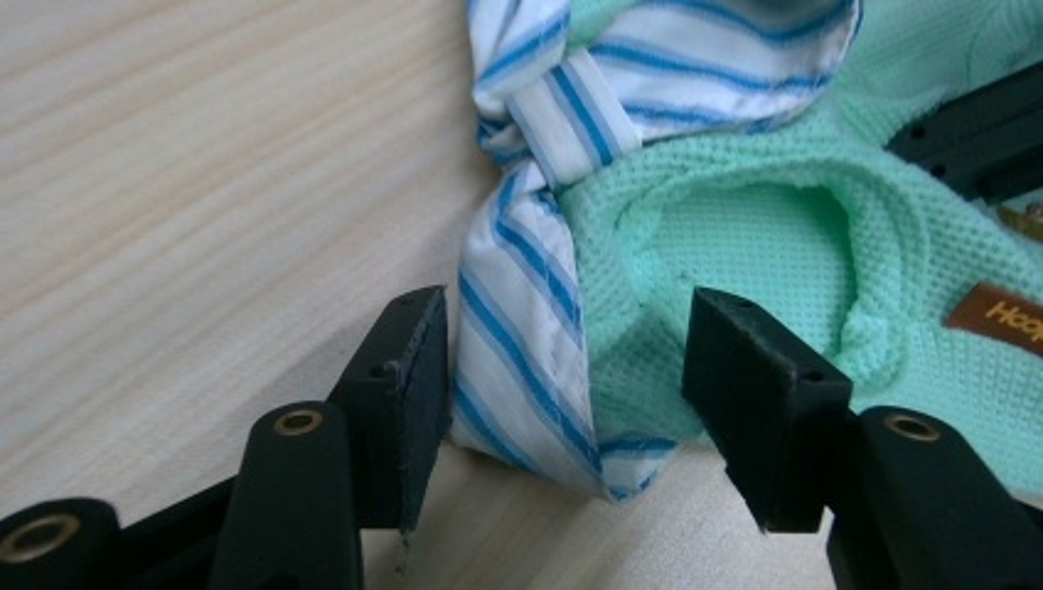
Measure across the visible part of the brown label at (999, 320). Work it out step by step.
Actual span ~ 1.1 cm
Opposite edges: (994, 338), (1009, 293)
Apparent span = sqrt((1009 - 994)**2 + (338 - 293)**2) = 47 px
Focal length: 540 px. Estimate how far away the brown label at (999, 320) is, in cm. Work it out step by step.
Distance from the camera = focal length * actual span / apparent span = 540 * 1.1 / 47 = 12.6 cm
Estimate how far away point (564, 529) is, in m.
0.11
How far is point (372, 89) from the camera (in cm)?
13.8
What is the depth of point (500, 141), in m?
0.13
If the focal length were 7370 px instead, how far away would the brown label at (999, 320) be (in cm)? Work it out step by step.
Distance from the camera = focal length * actual span / apparent span = 7370 * 1.1 / 47 = 172.5 cm
